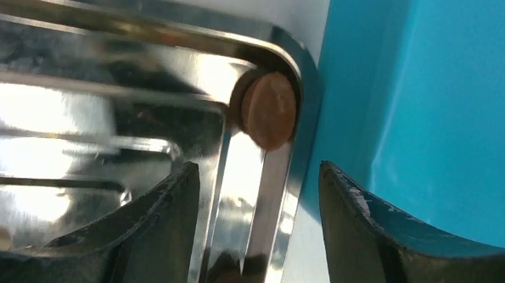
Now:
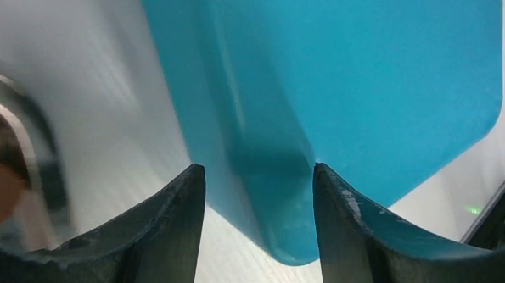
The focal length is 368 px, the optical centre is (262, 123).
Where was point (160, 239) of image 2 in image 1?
on the gripper
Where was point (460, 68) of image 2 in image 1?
out of view
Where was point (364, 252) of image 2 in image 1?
on the gripper
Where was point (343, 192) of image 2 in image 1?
on the gripper
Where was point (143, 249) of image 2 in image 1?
on the gripper
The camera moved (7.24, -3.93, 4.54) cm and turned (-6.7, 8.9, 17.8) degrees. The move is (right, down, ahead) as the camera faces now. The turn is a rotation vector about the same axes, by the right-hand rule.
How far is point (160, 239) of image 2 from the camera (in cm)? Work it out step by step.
Same point in image 1: it moves with the camera, so can't triangulate
Depth by eye: about 8.2 cm
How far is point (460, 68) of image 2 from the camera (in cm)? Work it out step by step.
Same point in image 1: out of view, so can't triangulate
Depth by eye: about 19.5 cm
